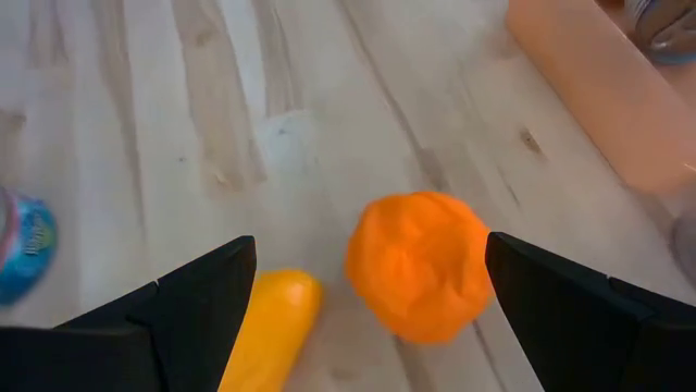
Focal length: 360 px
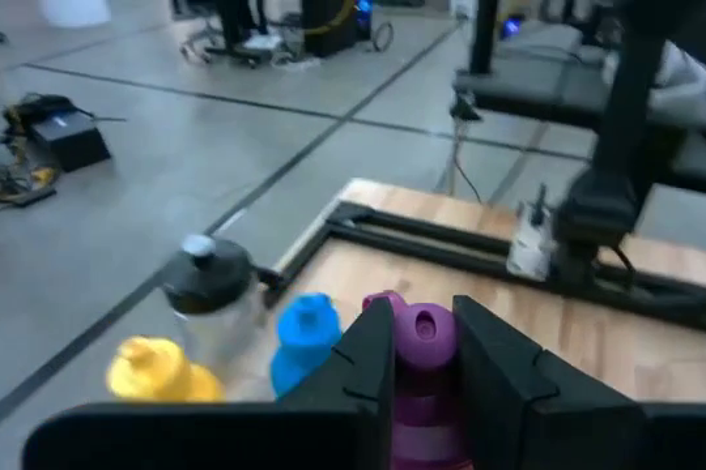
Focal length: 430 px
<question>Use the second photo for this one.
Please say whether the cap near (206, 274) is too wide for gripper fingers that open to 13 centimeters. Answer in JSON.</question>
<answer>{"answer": false}</answer>
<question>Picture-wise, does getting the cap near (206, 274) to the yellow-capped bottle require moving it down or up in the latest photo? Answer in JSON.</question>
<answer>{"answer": "down"}</answer>
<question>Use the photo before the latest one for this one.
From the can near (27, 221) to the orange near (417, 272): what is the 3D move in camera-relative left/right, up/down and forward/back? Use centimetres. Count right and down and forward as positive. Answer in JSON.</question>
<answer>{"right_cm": 23.0, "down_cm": 1.7, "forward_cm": -6.4}</answer>
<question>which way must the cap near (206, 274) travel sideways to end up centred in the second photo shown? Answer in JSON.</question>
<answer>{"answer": "right"}</answer>
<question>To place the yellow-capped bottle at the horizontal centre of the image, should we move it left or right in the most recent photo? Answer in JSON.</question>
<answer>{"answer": "right"}</answer>
